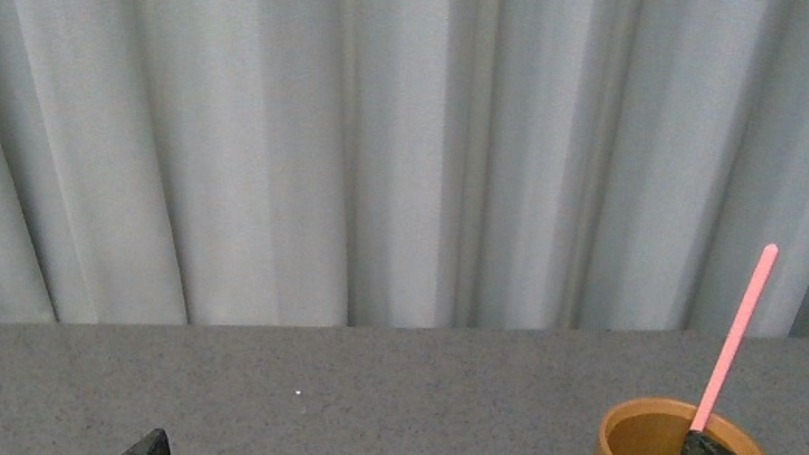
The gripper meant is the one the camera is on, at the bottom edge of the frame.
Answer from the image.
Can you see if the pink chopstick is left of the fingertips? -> no
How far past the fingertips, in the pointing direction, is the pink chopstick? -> That'd be 0.218 m.
